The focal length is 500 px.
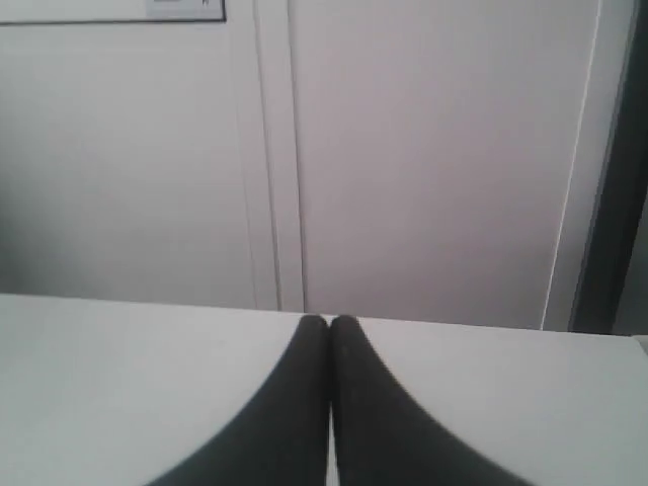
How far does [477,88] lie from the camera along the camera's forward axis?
0.89 metres

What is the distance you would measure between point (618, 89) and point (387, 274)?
1.764 ft

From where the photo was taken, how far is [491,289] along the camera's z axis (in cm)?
103.4

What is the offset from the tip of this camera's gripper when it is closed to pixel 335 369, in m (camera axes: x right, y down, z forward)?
(0.003, -0.004, -0.026)

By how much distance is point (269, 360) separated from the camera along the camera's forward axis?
621 millimetres

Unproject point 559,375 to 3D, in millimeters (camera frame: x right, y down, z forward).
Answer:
(280, 182, 594)

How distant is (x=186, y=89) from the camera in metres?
0.99

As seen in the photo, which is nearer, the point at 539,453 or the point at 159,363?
the point at 539,453

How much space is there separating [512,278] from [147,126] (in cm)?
80.9

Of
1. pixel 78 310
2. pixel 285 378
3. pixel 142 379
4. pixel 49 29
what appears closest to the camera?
pixel 285 378

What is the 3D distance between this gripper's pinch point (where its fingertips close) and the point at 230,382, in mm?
503

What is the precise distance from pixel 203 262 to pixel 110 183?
26.3cm

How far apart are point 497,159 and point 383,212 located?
23.8 cm

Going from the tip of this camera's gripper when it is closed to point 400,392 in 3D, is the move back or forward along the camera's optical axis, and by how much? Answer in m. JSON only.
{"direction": "back", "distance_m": 0.037}

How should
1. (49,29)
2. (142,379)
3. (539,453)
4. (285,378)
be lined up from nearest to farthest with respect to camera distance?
(285,378) < (539,453) < (142,379) < (49,29)

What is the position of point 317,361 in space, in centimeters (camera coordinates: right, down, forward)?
(-0.1, 2.9, 10.1)

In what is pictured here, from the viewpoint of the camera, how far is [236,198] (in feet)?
3.50

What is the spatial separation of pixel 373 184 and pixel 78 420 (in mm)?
649

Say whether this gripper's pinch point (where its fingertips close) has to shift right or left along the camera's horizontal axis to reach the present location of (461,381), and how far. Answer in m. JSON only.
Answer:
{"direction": "right", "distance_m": 0.163}

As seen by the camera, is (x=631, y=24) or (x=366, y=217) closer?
(x=631, y=24)

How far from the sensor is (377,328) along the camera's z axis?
68.3 centimetres

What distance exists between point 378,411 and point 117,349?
647 mm

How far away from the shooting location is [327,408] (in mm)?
109

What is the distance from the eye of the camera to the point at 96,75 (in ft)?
3.29

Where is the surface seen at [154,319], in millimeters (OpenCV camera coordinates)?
(-238, 140, 710)

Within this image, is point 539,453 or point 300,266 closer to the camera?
point 539,453

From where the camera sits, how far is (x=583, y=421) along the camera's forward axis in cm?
52.8
